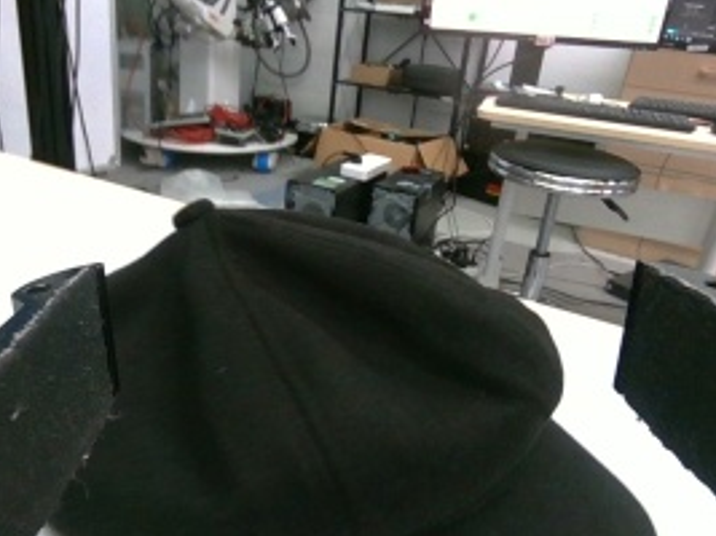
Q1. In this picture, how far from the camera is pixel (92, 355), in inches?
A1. 3.2 inches

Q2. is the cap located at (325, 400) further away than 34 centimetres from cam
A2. no

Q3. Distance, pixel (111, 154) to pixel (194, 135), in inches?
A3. 20.8 inches

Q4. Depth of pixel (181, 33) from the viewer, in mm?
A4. 3042 millimetres

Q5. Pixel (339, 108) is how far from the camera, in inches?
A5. 137.8 inches

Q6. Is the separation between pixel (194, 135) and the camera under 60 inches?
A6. no

